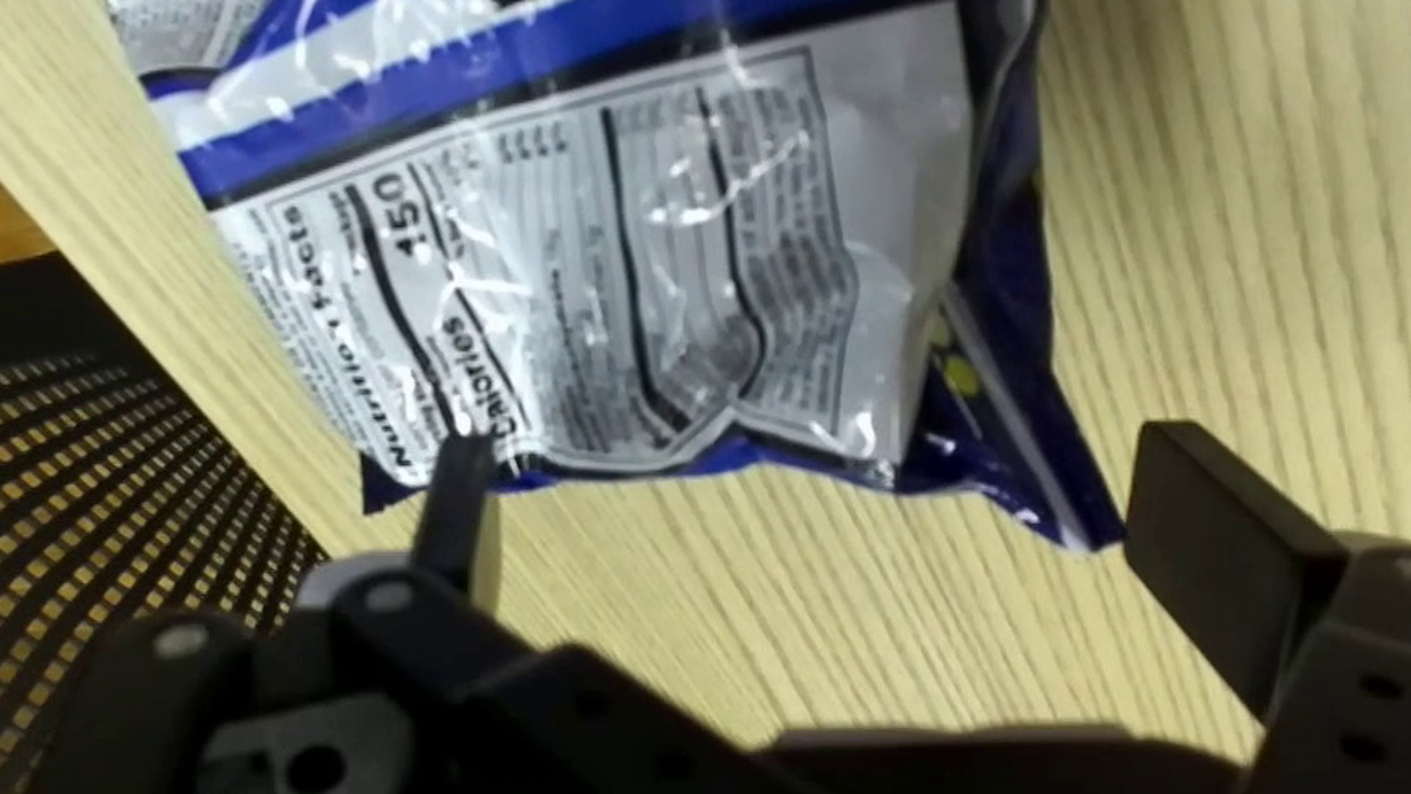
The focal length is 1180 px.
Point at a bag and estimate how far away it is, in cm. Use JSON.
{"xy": [608, 140], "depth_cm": 13.9}
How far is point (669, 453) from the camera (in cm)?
15.1
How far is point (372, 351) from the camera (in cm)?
17.6
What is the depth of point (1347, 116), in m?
0.163
